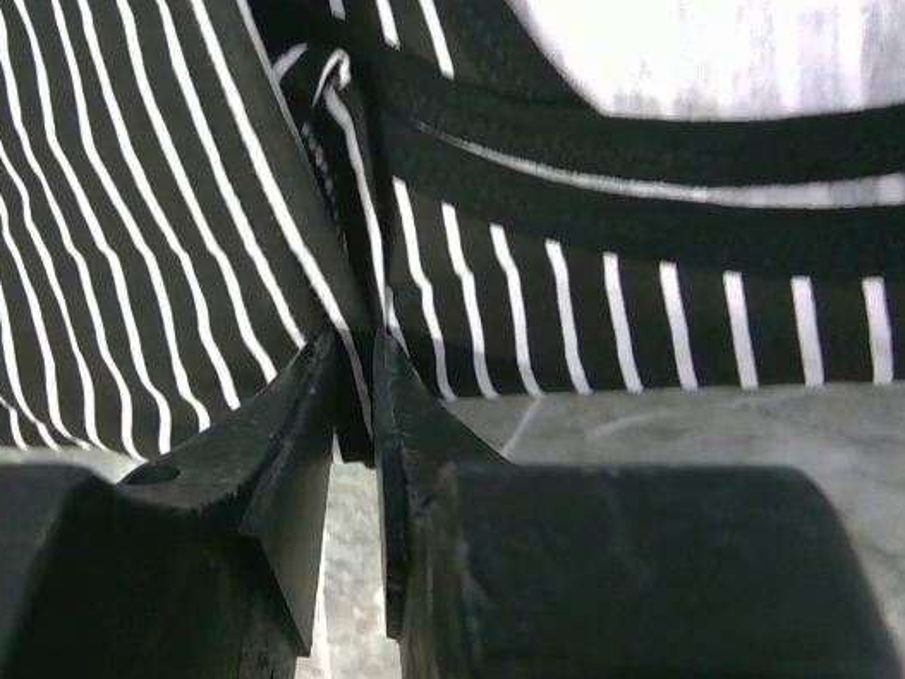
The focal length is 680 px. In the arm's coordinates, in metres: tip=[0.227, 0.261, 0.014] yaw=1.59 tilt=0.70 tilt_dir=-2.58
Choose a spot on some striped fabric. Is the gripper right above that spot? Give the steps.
Striped fabric: pixel (76, 241)
Where the gripper would land: (353, 351)
Error right in the picture ≈ -0.073 m
Error up in the picture ≈ 0.019 m
Picture right, in the arm's axes = (cos(yaw), sin(yaw)) = (cos(1.59), sin(1.59)) = (-0.019, 1.000)
Picture up, in the arm's axes = (-sin(yaw), cos(yaw)) = (-1.000, -0.019)
Move = error right × picture right + error up × picture up = -0.073 × (-0.019, 1.000) + 0.019 × (-1.000, -0.019) = (-0.018, -0.073) m
New position = tip + move = (0.227, 0.261) + (-0.018, -0.073) = (0.209, 0.188) m
Length of the move = √((-0.018)² + (-0.073)²) = 0.075 m
Lined up (within 0.02 m)? 0.075 ≥ 0.02, so no
